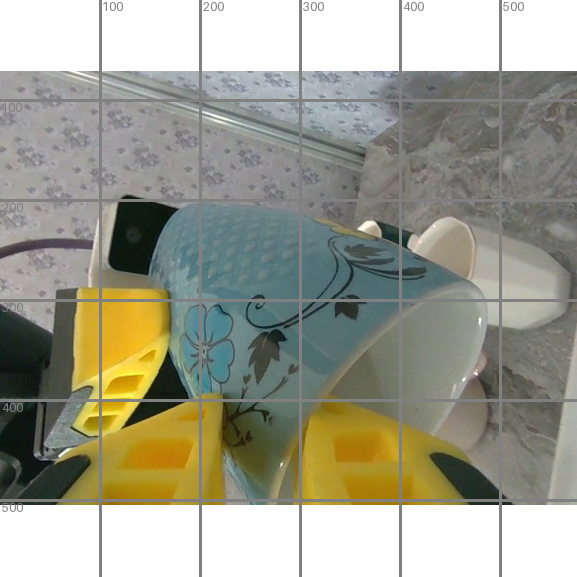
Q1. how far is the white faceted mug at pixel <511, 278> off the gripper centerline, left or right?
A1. Right by 19.6cm

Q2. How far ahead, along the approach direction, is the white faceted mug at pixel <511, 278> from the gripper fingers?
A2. ~19.5cm

